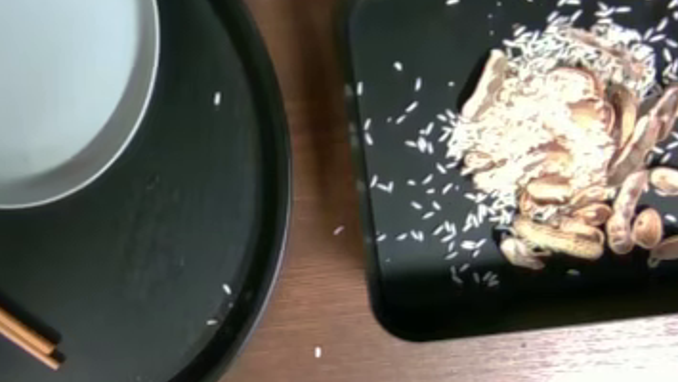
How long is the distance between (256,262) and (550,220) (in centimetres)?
15.9

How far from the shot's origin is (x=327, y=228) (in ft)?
1.168

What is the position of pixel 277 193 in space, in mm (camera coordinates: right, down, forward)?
(-34, 2, 338)

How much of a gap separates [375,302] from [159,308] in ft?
0.418

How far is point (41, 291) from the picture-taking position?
35.3 centimetres

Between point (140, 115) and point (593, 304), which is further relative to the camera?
point (593, 304)

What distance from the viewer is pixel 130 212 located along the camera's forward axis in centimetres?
34.6

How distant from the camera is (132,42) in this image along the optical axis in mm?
329

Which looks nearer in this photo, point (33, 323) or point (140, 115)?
point (140, 115)

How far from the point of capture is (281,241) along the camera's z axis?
0.336m

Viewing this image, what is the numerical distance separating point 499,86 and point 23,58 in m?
0.258

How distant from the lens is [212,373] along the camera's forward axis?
35.0cm

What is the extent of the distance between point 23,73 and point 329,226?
194mm

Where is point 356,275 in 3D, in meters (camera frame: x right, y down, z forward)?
(0.009, 0.049, 0.362)

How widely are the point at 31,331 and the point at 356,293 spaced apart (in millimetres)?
201

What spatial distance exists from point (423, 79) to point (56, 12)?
201 mm

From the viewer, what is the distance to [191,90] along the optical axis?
33.5cm

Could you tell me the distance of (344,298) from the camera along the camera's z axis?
1.196ft

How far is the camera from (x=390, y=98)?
1.120 ft

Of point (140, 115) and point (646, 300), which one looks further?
point (646, 300)

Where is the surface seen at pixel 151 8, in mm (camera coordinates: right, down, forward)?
(-98, -96, 318)
